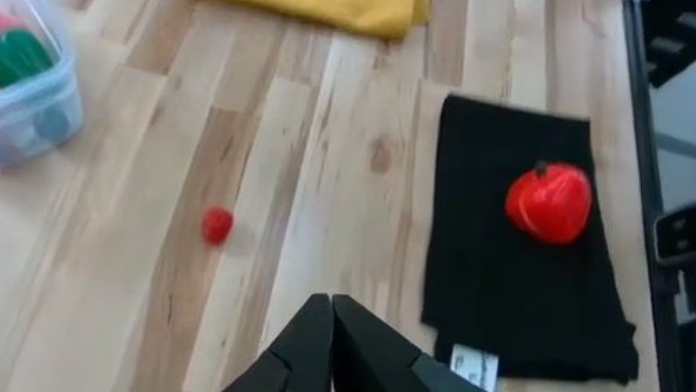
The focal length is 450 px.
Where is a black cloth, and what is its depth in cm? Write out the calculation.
Position in the image: (522, 304)
Endpoints: (432, 233), (607, 246)
Span in the image = √((607 - 432)² + (246 - 233)²) = 175 px
True span ≈ 14.2 cm
Depth = focal length · true span / span in the image = 450 · 14.2 / 175 = 36.5 cm
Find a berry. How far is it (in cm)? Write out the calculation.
Position in the image: (216, 217)
Endpoints: (213, 244), (220, 207)
Span in the image = √((220 - 213)² + (244 - 207)²) = 38 px
True span ≈ 2.9 cm
Depth = focal length · true span / span in the image = 450 · 2.9 / 38 = 34.3 cm
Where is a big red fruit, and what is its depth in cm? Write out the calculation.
Position in the image: (550, 193)
Endpoints: (539, 237), (558, 164)
Span in the image = √((558 - 539)² + (237 - 164)²) = 75 px
True span ≈ 5.9 cm
Depth = focal length · true span / span in the image = 450 · 5.9 / 75 = 35.4 cm
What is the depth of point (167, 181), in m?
0.354
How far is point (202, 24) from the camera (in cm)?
41.7
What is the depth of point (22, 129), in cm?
30.5
